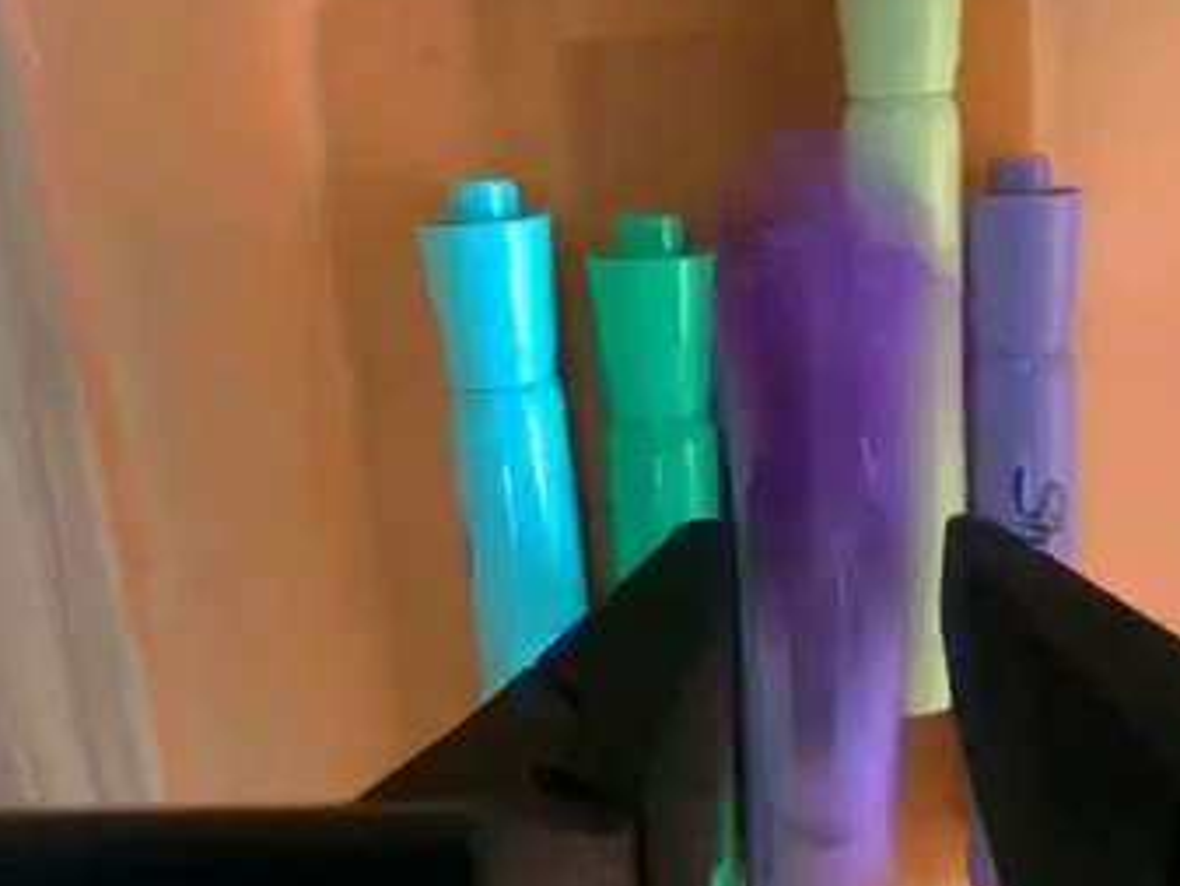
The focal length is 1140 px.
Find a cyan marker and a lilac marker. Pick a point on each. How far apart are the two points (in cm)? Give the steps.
Cyan marker: pixel (502, 421), depth ≈ 16.4 cm
Lilac marker: pixel (1020, 369), depth ≈ 16.7 cm
Gap in the image plane ≈ 7.6 cm
Depth gap = 16.7 − 16.4 = 0.3 cm
Straight-line distance = √(gap in the image plane² + depth gap²) = √(7.6² + 0.3²) = 7.6 cm
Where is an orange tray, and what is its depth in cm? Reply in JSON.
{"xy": [197, 264], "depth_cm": 16.8}
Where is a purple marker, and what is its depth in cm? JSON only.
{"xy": [821, 439], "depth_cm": 16.1}
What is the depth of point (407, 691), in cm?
18.4
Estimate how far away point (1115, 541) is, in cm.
19.2
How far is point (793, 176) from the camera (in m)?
0.170
